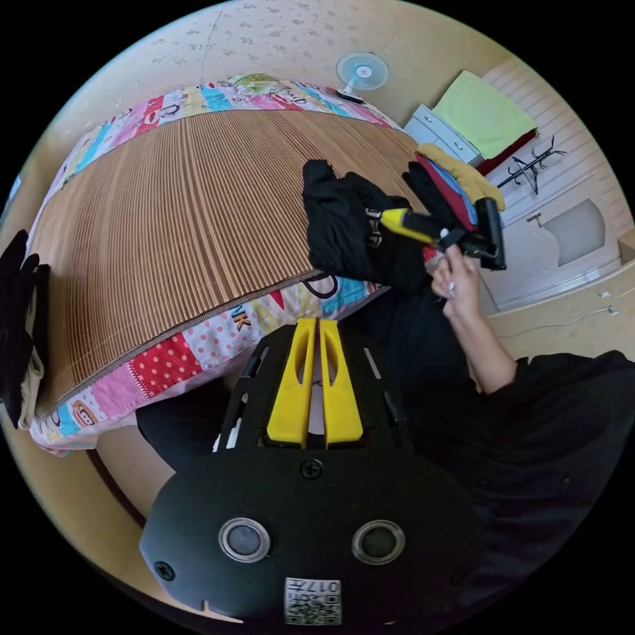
Relative to the camera, the surface at (252, 257) sits at a depth of 285 mm.
Comparing how far the surface at (183, 266) and the surface at (428, 201) are from the camera, the farther is the surface at (428, 201).
Of the surface at (420, 332) and the surface at (275, 385), the one farther from the camera is the surface at (420, 332).
The picture puts the surface at (251, 295) at a depth of 271 mm.
The distance of the surface at (252, 257) from the surface at (251, 295) is about 67 mm.
